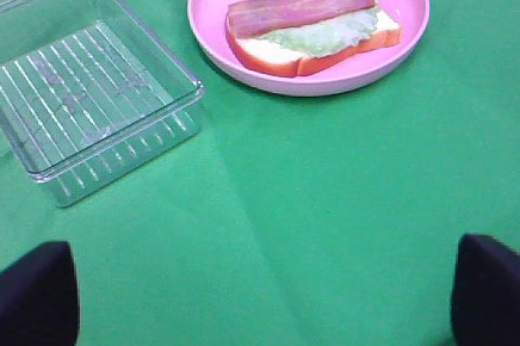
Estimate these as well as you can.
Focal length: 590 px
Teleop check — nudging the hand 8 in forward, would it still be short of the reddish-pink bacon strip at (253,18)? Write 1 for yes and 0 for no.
1
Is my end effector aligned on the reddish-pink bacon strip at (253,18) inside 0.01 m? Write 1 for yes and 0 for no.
0
